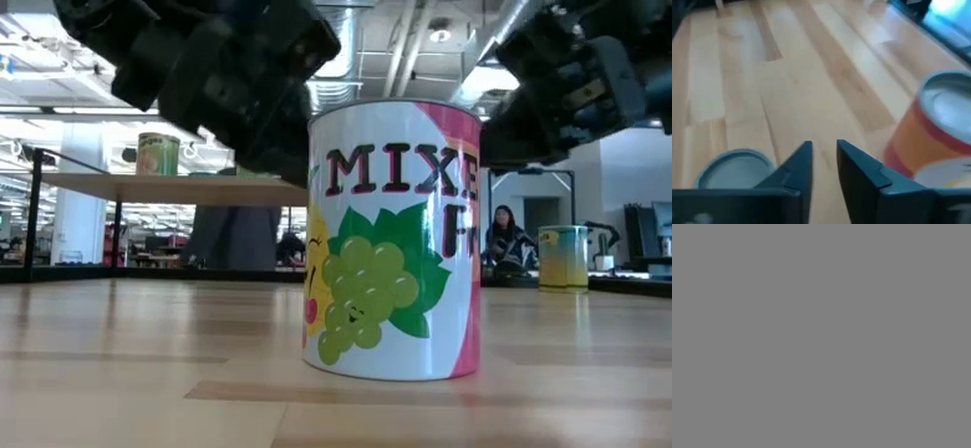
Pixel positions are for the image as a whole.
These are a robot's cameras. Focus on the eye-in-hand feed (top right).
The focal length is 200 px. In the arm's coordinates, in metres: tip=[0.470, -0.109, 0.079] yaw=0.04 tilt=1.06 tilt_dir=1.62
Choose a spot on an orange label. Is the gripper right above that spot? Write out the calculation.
Orange label: at (943, 133)
Spot straight below the gripper: (820, 199)
Offset right in the picture ≈ 0.069 m
Offset up in the picture ≈ 0.008 m
Picture right, in the arm's axes = (cos(yaw), sin(yaw)) = (cos(0.04), sin(0.04)) = (0.999, 0.040)
Picture up, in the arm's axes = (-sin(yaw), cos(yaw)) = (-0.040, 0.999)
Move = offset right * picture right + offset up * picture up = 0.069 * (0.999, 0.040) + 0.008 * (-0.040, 0.999) = (0.069, 0.011) m
New position = tip + move = (0.470, -0.109) + (0.069, 0.011) = (0.539, -0.098) m
Distance to move = sqrt(0.069^2 + 0.011^2) = 0.070 m
Lined up (within 0.02 m)? 0.070 >= 0.02, so no
